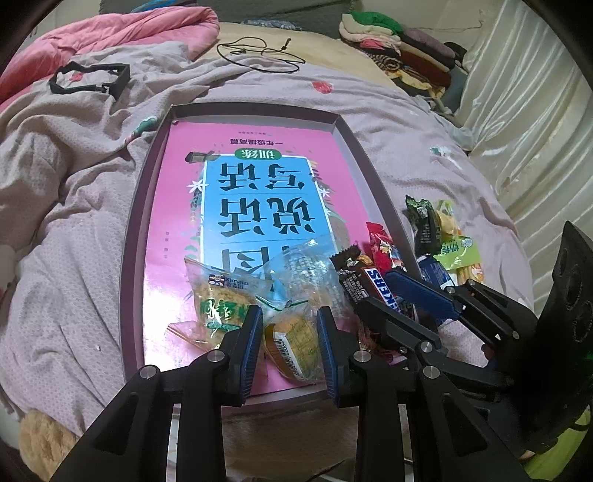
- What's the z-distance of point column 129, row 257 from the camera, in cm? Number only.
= 13.1
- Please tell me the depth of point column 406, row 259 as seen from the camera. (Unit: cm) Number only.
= 18.9
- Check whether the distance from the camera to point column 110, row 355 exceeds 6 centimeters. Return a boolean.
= True
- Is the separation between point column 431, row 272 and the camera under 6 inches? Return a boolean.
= False
